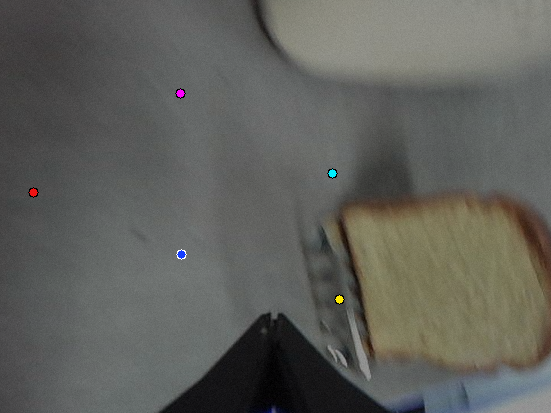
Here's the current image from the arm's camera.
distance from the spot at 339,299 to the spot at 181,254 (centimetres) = 11.8
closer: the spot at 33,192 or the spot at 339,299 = spot at 33,192
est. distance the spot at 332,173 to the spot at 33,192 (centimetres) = 19.4
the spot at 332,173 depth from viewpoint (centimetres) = 37.2
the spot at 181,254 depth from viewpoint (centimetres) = 32.0
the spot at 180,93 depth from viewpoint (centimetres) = 33.0
